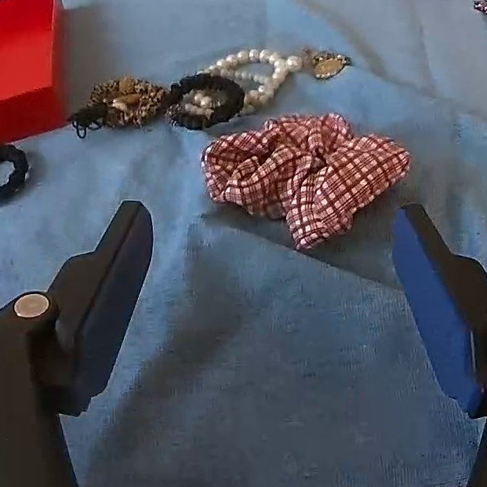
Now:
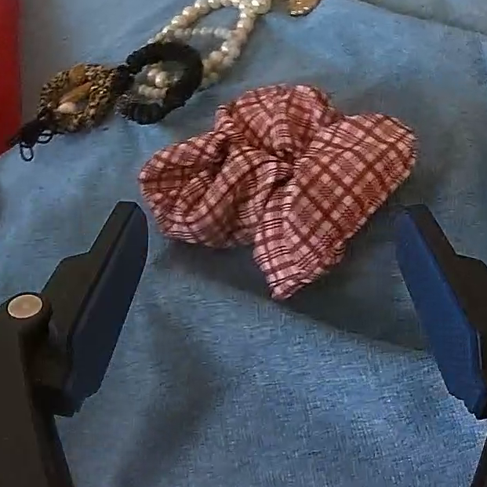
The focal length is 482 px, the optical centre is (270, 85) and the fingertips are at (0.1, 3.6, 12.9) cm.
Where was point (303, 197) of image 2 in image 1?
[334, 174]
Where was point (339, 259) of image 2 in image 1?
[350, 223]
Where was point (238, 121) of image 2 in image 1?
[282, 130]
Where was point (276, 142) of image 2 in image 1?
[312, 145]
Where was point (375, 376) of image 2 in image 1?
[368, 306]
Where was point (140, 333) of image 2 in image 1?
[184, 266]
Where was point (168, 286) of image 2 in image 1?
[212, 234]
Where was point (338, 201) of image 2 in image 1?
[356, 182]
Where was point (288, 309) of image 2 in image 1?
[308, 256]
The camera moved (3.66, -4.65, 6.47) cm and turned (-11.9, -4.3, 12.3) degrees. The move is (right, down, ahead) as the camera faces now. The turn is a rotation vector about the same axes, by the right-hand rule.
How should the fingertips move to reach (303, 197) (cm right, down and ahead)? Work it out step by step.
Same point in image 1: (334, 174)
Lens distortion: small
With the camera's turn undone = (334, 174) rotated by (11.9, 4.3, -12.3) degrees = (377, 55)
Disparity in y = 55 − 197 = -142 px
Pixels from centre = 55 − 85 = -30 px
Depth = (focal length × move down − pixels from centre × move ahead) ÷ disparity = (482 × (-4.65) − (-30) × 6.47) ÷ (-142) = (-2241.3 − (-194.1)) ÷ (-142) = -2047.2 ÷ (-142) = 14.4 cm
Right of the camera = (x − centre x) × depth ÷ focal length = (303 − 270) × 14.4 ÷ 482 = 1.0 cm
Down from the camera = (y − centre y) × depth ÷ focal length = (197 − 85) × 14.4 ÷ 482 = 3.3 cm
Offset = (right, down, depth) − fingertips = (1.0, 3.3, 14.4) − (0.1, 3.6, 12.9) = (0.9, -0.3, 1.5) cm
Would closing now pinch that exact spot? maybe
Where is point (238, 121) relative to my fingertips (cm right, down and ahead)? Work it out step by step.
Same point in image 1: (282, 130)
Lens distortion: small
With the camera's turn undone = (282, 130) rotated by (11.9, 4.3, -12.3) degrees = (317, 23)
Disparity in y = 23 − 121 = -98 px
Pixels from centre = 23 − 85 = -62 px
Depth = (focal length × move down − pixels from centre × move ahead) ÷ disparity = (482 × (-4.65) − (-62) × 6.47) ÷ (-98) = (-2241.3 − (-401.14)) ÷ (-98) = -1840.16 ÷ (-98) = 18.8 cm
Right of the camera = (x − centre x) × depth ÷ focal length = (238 − 270) × 18.8 ÷ 482 = -1.2 cm
Down from the camera = (y − centre y) × depth ÷ focal length = (121 − 85) × 18.8 ÷ 482 = 1.4 cm
Offset = (right, down, depth) − fingertips = (-1.2, 1.4, 18.8) − (0.1, 3.6, 12.9) = (-1.3, -2.2, 5.9) cm
Would closing now pinch that exact spot? no
